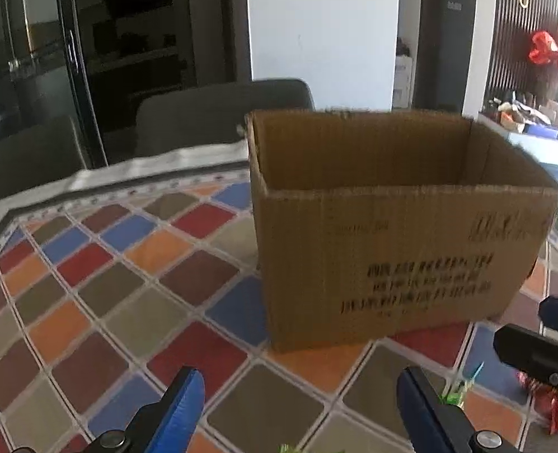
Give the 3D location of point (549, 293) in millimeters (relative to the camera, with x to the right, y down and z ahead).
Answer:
(309, 64, 299)

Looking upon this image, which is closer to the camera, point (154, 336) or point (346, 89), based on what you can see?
point (154, 336)

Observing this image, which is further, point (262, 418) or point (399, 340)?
point (399, 340)

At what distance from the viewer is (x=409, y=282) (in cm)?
22.9

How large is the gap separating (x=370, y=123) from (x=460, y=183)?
0.132 meters

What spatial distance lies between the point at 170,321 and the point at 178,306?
2.0 cm

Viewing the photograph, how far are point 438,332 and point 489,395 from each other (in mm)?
76

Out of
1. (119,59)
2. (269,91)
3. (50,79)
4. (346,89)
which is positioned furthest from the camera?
(119,59)

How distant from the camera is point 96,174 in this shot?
2.035 ft

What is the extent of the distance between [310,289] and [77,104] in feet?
5.089

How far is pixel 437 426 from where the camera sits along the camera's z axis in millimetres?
71

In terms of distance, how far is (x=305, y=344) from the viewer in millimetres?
264

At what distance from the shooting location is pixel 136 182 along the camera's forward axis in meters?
0.562

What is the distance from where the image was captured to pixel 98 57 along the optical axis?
279.3cm

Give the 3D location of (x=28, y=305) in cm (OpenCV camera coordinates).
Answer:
(-30.8, 8.1, 33.2)

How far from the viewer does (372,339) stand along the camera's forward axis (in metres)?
0.272

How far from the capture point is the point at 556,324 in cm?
13.1

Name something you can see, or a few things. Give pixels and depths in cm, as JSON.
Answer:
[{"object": "open brown corrugated cardboard box", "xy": [394, 233], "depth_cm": 19.9}, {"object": "red wrapped snack", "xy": [548, 404], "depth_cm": 19.6}]
